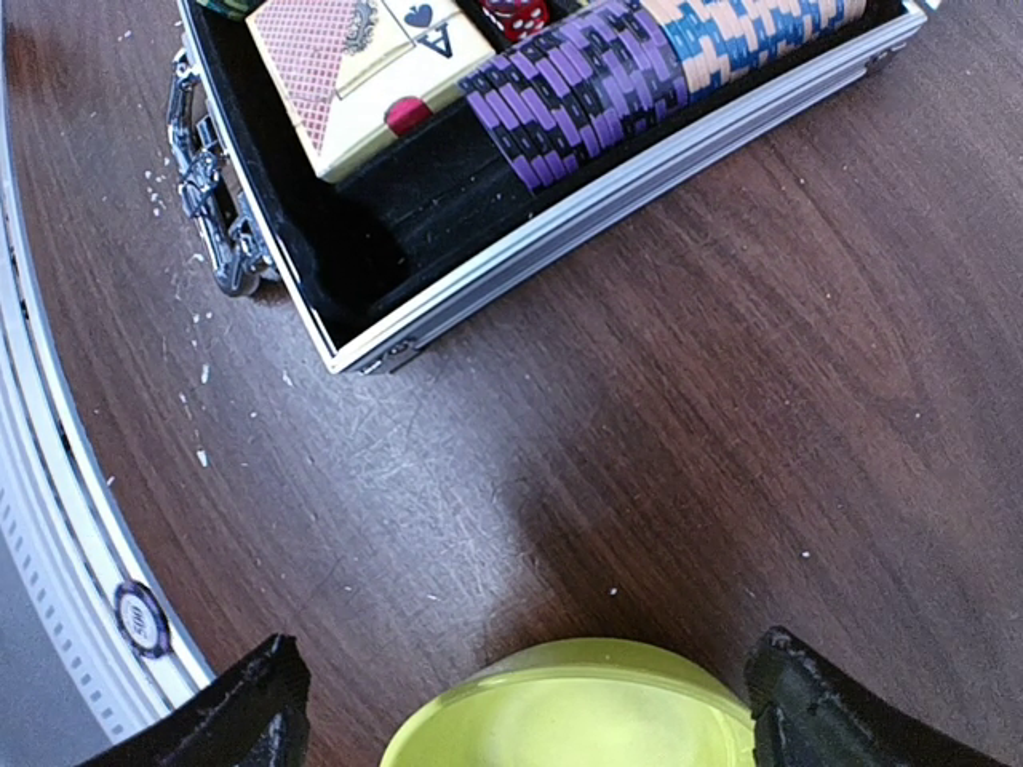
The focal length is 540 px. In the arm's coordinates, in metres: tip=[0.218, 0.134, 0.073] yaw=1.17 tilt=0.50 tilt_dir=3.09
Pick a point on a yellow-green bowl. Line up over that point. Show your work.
Yellow-green bowl: at (577, 702)
Going straight down, the gripper lands at: (567, 570)
Gap right in the picture ≈ 0.004 m
Gap up in the picture ≈ -0.045 m
Picture right, in the arm's axes = (cos(yaw), sin(yaw)) = (cos(1.17), sin(1.17)) = (0.390, 0.921)
Picture up, in the arm's axes = (-sin(yaw), cos(yaw)) = (-0.921, 0.390)
Move = gap right × picture right + gap up × picture up = 0.004 × (0.390, 0.921) + (-0.045) × (-0.921, 0.390) = (0.043, -0.014) m
Goal = tip + move = (0.218, 0.134) + (0.043, -0.014) = (0.261, 0.120) m
Distance to move = √(0.043² + (-0.014)²) = 0.045 m
Lined up to begin with (within 0.02 m)? 0.045 ≥ 0.02, so no
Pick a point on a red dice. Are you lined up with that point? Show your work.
Red dice: at (520, 19)
Going straight down, the gripper lands at: (567, 570)
Gap right in the picture ≈ -0.007 m
Gap up in the picture ≈ 0.170 m
Picture right, in the arm's axes = (cos(yaw), sin(yaw)) = (cos(1.17), sin(1.17)) = (0.390, 0.921)
Picture up, in the arm's axes = (-sin(yaw), cos(yaw)) = (-0.921, 0.390)
Move = gap right × picture right + gap up × picture up = -0.007 × (0.390, 0.921) + 0.170 × (-0.921, 0.390) = (-0.159, 0.060) m
Goal = tip + move = (0.218, 0.134) + (-0.159, 0.060) = (0.059, 0.194) m
Distance to move = √((-0.159)² + 0.060²) = 0.170 m
Lined up (within 0.02 m)? 0.170 ≥ 0.02, so no
